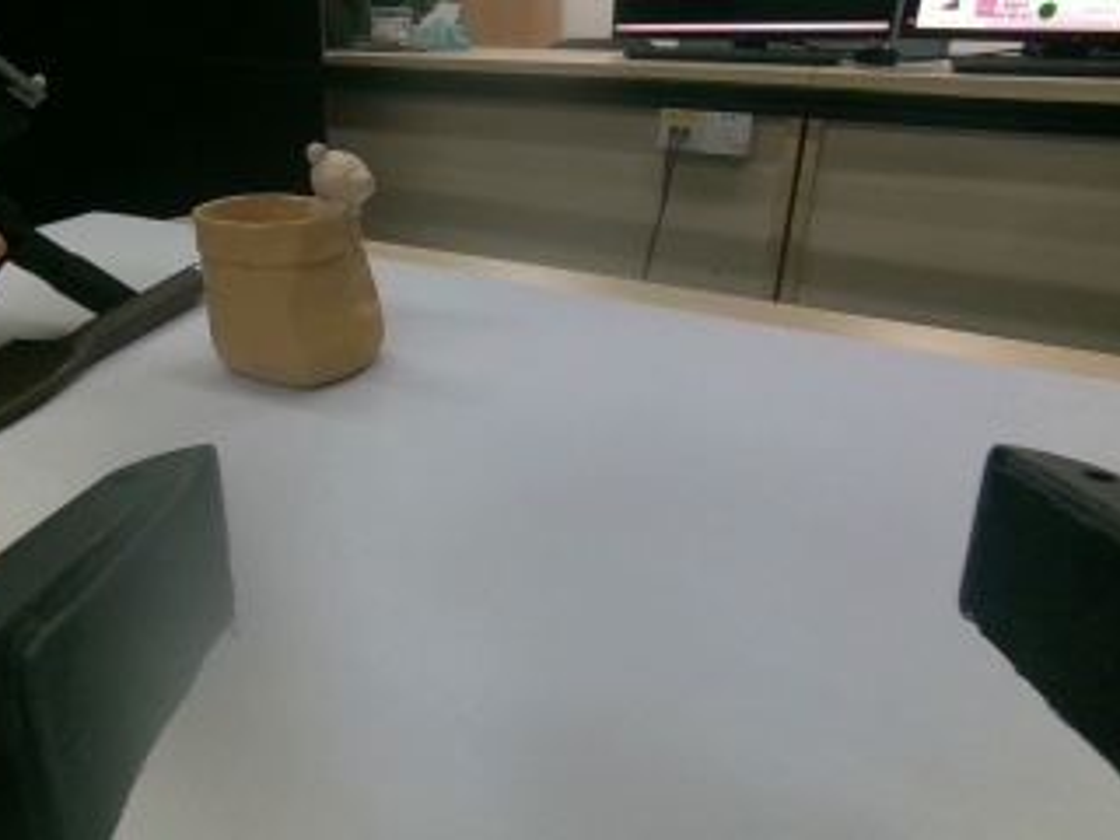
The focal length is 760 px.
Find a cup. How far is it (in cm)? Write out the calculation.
Pixel: (292, 292)
Endpoints: (204, 274), (365, 262)
Span in the image = sqrt((365 - 204)^2 + (274 - 262)^2) = 161 px
Physical span ≈ 7.3 cm
Depth = focal length * physical span / span in the image = 760 * 7.3 / 161 = 34.5 cm
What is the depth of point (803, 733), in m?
0.19
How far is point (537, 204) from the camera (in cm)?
161.7
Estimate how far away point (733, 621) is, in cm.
22.8
